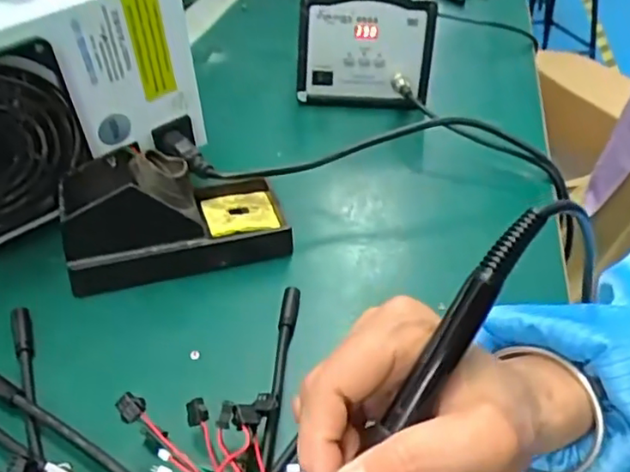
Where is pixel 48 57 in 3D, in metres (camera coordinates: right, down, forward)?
(-0.162, -0.109, 0.368)

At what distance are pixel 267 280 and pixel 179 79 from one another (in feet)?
0.53

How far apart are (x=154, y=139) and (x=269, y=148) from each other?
19.7 cm

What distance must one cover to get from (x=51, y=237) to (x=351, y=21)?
13.55 inches

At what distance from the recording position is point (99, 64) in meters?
0.40

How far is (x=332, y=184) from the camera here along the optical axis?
50.3 cm

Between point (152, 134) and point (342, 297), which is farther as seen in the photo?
point (152, 134)

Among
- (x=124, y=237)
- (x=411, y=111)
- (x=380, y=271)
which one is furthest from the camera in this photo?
(x=411, y=111)

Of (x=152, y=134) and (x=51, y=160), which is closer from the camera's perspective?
(x=51, y=160)

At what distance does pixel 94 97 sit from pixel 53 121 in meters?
0.04

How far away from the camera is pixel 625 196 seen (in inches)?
38.19

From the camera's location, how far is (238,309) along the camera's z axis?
39.7cm

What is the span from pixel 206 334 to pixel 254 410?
0.09 meters

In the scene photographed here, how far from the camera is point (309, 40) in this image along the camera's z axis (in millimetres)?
594

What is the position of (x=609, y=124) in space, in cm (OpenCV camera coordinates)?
(117.1, -44.5, 241.0)

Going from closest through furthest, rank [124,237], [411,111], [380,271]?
[124,237]
[380,271]
[411,111]

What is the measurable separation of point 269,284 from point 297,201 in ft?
0.28

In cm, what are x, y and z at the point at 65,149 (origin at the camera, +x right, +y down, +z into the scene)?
(-16.7, -5.8, 40.5)

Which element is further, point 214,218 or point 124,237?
point 214,218

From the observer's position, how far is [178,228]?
1.314 ft

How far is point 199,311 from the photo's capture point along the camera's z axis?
0.40 m

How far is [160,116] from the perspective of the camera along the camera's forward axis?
45.4 cm

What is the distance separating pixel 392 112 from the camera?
630 mm
